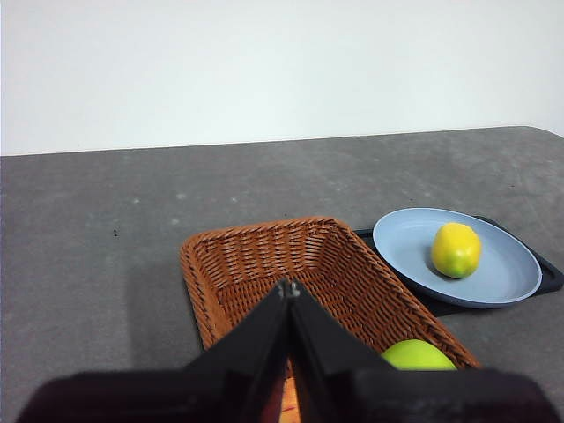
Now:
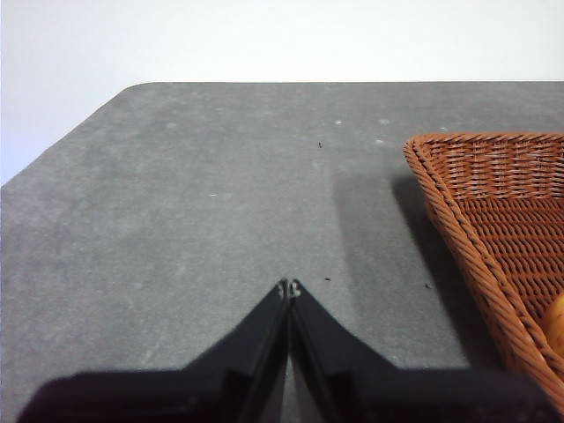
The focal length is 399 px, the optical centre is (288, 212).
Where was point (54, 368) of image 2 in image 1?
out of view
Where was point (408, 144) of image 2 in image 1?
[183, 248]
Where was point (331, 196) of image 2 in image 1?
[123, 296]
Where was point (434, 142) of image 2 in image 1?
[208, 240]
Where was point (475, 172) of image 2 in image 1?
[246, 258]
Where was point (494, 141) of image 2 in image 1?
[257, 232]
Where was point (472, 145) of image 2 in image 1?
[240, 238]
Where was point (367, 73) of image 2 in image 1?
[167, 139]
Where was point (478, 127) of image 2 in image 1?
[262, 195]
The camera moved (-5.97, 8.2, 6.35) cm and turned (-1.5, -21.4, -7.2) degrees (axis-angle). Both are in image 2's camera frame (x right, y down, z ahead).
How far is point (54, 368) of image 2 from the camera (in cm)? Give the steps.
In image 1: out of view, so can't triangulate
Depth by eye ≈ 23.9 cm
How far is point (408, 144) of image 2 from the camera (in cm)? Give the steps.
In image 1: (183, 248)
Lens distortion: small
Without the rotation = (183, 248) rotated by (1.5, 21.4, 7.2) degrees = (331, 233)
Disparity in y = 233 - 144 = 89 px
Pixels from centre = 233 - 212 = 21 px
Depth = (focal length · move down - pixels from centre · move ahead) / disparity = (399 · 8.2 - 21 · 6.35) / 89 = (3271.8 - 133.35) / 89 = 3138.45 / 89 = 35.3 cm
